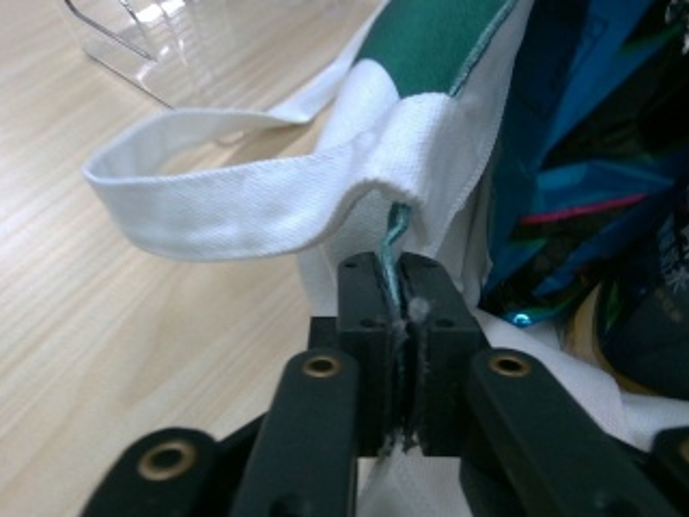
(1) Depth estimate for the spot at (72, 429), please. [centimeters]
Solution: roughly 16.7 centimeters
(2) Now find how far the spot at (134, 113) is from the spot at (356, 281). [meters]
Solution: roughly 0.228 meters
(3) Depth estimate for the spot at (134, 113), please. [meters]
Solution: roughly 0.266 meters
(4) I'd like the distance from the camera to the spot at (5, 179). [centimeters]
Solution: roughly 24.4 centimeters
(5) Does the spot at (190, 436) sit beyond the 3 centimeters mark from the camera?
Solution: yes
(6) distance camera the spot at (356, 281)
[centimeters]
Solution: roughly 9.4 centimeters
